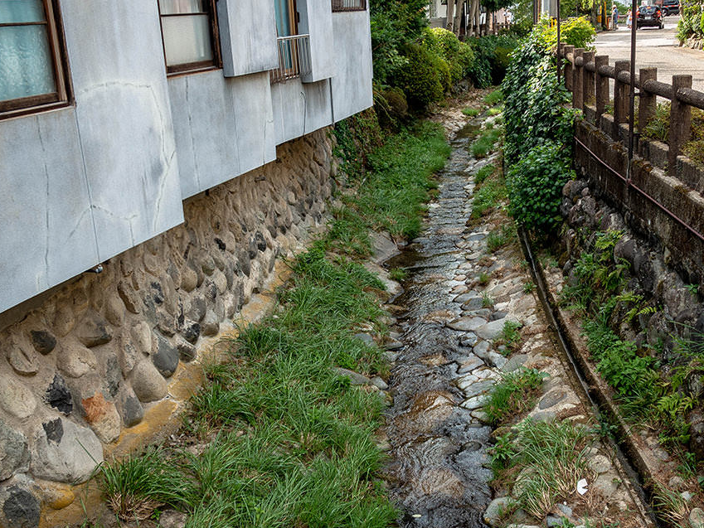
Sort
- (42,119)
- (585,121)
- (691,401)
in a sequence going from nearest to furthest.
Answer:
1. (42,119)
2. (691,401)
3. (585,121)

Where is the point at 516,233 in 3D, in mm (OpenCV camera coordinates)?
(2704, -504, 12552)

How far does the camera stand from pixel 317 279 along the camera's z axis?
34.0 feet

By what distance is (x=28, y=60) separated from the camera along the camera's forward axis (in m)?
5.23

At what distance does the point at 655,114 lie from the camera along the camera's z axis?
350 inches

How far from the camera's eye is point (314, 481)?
629 centimetres

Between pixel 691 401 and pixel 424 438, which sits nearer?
pixel 691 401

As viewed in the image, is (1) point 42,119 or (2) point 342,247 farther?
(2) point 342,247

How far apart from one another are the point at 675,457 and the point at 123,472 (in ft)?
14.1

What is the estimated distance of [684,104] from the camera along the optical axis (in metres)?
7.33

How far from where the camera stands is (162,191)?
21.4ft

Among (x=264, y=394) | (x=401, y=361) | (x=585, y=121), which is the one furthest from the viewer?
(x=585, y=121)

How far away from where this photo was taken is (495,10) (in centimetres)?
3552

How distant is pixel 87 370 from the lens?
6127 mm

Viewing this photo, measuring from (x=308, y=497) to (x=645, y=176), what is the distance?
16.2 feet

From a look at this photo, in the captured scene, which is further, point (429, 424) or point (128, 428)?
point (429, 424)

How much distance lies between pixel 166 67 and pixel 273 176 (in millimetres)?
4005

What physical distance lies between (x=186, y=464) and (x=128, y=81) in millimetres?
2976

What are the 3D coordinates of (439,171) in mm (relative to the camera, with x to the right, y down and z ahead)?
(2074, -2174, 18040)

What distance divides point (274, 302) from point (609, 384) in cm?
414

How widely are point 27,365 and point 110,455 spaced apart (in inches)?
38.7

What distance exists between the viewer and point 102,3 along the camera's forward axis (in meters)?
5.70

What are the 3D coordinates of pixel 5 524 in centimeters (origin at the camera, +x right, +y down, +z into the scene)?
(-212, 160, 495)
